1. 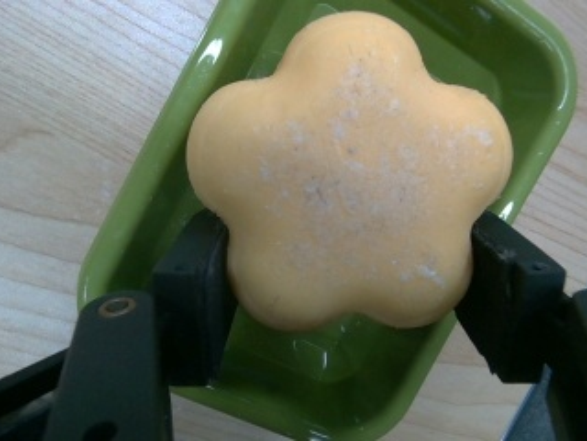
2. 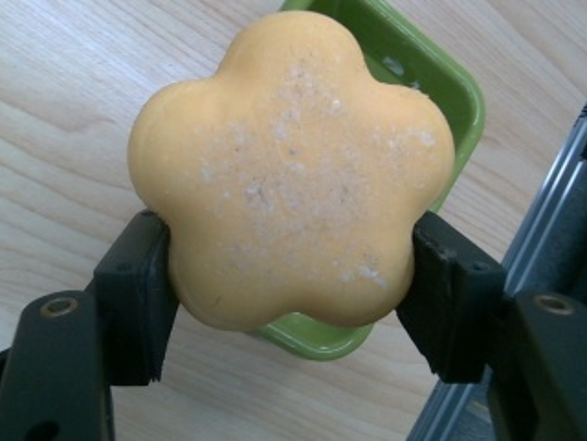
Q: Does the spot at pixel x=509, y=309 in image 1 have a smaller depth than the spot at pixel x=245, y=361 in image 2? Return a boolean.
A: True
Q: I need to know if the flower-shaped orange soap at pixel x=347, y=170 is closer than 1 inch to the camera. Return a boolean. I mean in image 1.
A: False
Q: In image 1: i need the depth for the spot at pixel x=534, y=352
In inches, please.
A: 2.7 inches
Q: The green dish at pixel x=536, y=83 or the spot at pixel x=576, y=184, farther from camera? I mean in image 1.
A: The spot at pixel x=576, y=184
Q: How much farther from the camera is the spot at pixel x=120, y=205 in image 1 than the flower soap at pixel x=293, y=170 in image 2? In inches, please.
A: 0.9 inches
